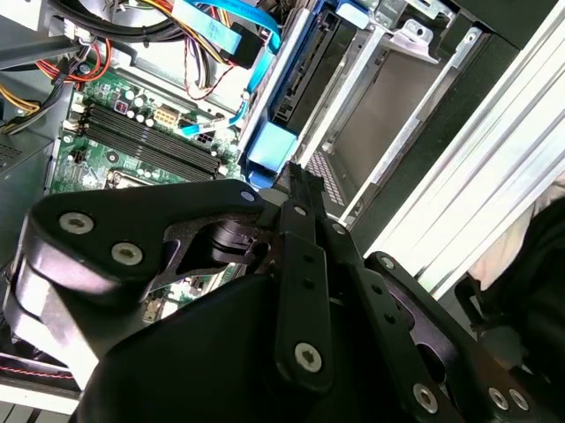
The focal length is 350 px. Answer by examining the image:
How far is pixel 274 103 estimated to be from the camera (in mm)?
205

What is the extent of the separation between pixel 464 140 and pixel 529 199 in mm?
125

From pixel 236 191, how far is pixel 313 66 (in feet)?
0.370

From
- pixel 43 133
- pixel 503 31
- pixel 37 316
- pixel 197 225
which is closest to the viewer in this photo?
pixel 37 316

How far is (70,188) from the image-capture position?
1.204 ft

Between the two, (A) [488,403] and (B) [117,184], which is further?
(B) [117,184]

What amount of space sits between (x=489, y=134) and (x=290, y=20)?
10.68 inches

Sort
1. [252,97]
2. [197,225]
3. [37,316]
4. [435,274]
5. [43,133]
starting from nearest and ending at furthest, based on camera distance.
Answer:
[37,316]
[197,225]
[252,97]
[43,133]
[435,274]

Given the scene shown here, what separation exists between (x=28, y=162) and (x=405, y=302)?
0.347 metres

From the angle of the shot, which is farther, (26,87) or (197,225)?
(26,87)

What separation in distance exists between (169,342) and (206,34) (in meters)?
0.124

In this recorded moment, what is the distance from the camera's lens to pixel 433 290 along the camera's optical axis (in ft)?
1.610

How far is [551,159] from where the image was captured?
0.394m

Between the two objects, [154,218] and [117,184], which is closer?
[154,218]

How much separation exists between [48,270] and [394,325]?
75mm

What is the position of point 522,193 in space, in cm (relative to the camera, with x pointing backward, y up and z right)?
(-41.5, 1.9, 28.9)

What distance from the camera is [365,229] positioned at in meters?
0.222

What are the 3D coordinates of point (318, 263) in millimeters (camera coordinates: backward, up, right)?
(-92, -14, 10)

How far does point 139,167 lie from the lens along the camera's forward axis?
35.8cm

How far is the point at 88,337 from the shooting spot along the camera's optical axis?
0.062 metres

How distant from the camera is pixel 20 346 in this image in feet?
1.029

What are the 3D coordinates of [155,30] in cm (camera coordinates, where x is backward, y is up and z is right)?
(-26.0, 13.5, -9.4)

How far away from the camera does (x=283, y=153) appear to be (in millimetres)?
212
